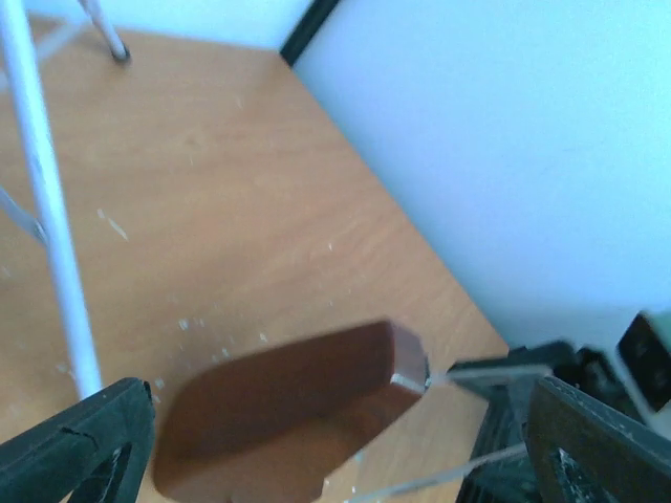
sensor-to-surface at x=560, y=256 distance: 26.5 inches.
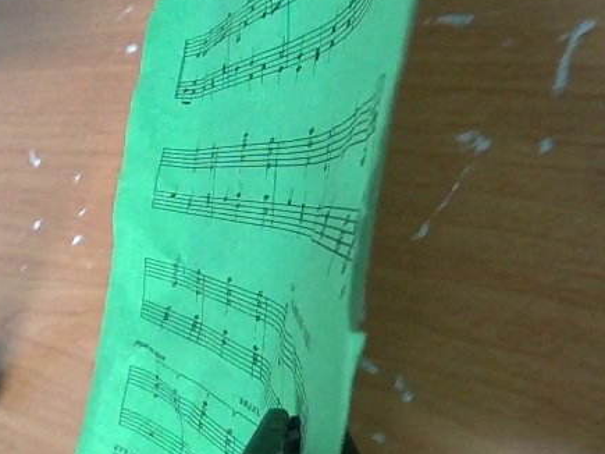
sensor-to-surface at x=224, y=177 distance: 7.3 inches.
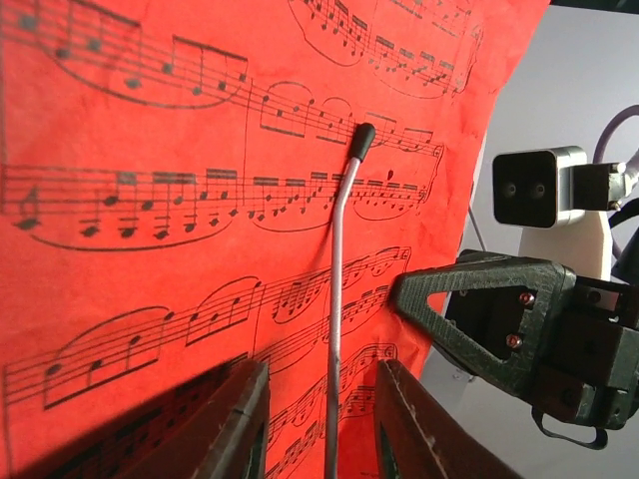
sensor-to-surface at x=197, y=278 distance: 2.8 inches.
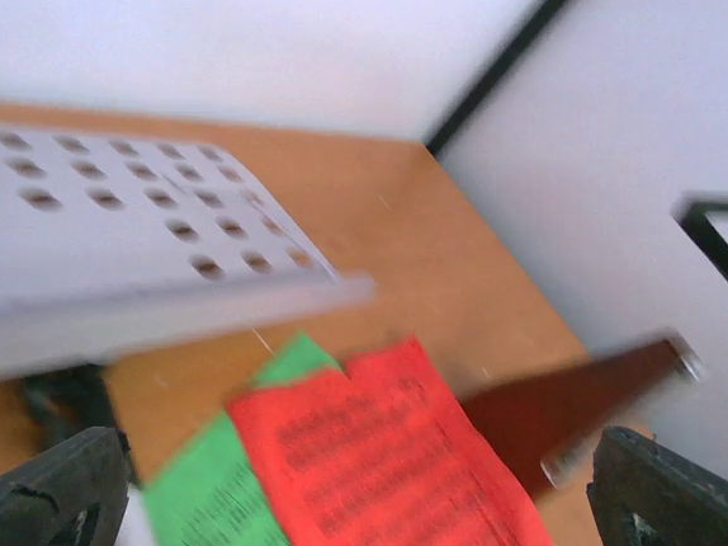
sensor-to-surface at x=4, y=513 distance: 2.5 inches.
